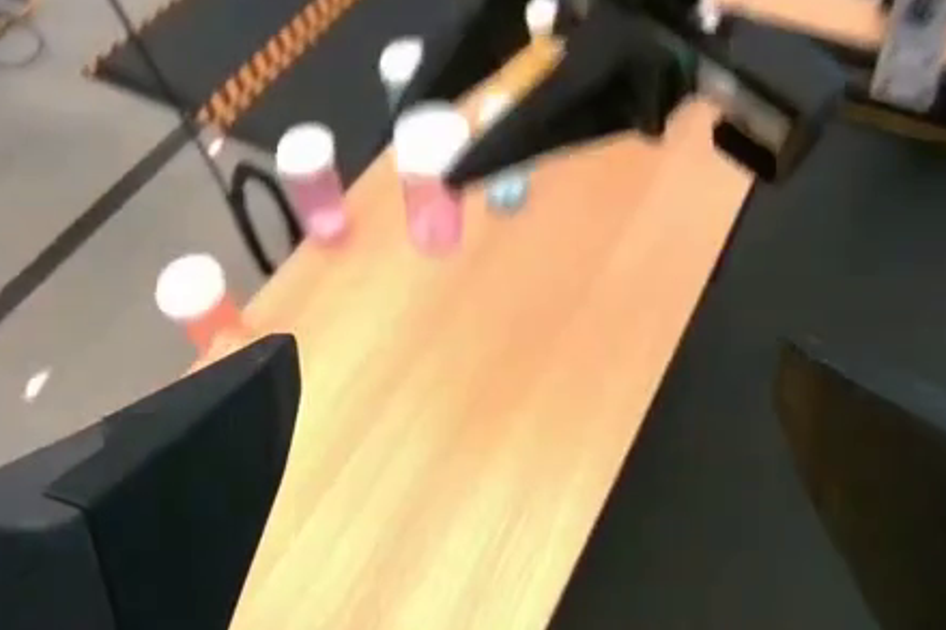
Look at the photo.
If the camera pans left, will the pink bottle at (x=306, y=153) drift toward the middle of the frame?
Answer:
Yes.
Which side of the frame, right or left, holds the pink bottle at (x=306, y=153)?
Answer:
Left.
